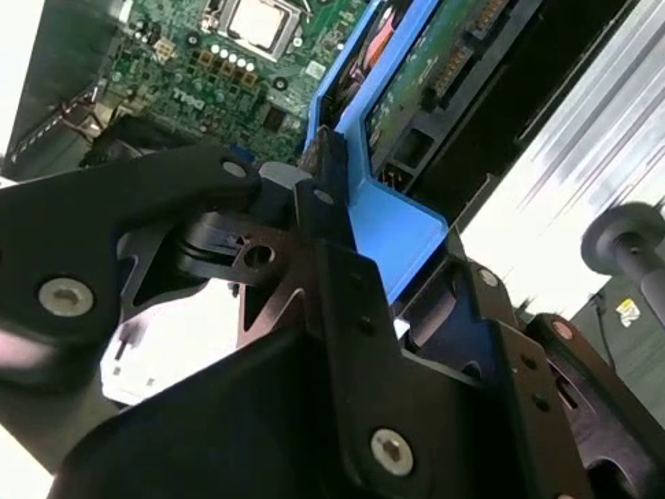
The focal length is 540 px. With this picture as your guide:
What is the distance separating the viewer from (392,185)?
0.443 feet

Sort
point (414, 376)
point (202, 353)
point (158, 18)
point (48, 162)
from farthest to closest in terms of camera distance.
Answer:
point (202, 353)
point (158, 18)
point (48, 162)
point (414, 376)

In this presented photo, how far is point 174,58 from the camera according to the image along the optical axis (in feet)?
1.369

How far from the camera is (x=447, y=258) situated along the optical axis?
0.431 ft

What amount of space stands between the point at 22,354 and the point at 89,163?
31.1 centimetres

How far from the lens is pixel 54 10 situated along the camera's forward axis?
28.3cm

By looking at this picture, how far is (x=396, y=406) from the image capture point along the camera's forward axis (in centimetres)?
7.3

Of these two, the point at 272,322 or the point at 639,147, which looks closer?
the point at 272,322

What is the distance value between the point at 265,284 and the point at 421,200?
0.158ft

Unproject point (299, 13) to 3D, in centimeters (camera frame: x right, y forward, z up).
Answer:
(-2.4, 39.5, 17.6)

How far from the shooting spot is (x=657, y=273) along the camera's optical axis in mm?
480

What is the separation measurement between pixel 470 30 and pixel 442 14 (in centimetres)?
2.0

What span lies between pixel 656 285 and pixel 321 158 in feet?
1.466

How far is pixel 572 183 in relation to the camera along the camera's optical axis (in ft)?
1.647

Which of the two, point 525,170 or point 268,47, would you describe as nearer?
point 268,47

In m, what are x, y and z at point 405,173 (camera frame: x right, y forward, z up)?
(0.018, 0.134, 0.019)

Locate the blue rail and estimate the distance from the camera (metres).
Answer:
(373, 192), 0.124 metres

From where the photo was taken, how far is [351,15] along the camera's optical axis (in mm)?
399

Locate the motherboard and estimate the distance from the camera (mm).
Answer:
(244, 22), 398 mm
